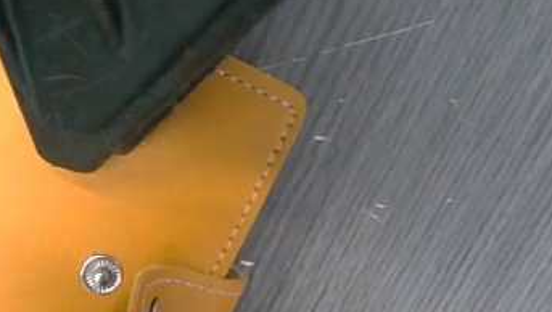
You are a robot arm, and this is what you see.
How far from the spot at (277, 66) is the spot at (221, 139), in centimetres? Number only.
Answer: 3.0
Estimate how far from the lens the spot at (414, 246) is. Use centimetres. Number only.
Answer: 17.9
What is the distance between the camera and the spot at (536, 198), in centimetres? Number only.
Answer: 18.3
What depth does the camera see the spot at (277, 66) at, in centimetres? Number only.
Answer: 16.5
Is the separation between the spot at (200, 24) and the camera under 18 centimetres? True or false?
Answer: true
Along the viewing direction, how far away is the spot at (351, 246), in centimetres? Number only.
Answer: 17.6
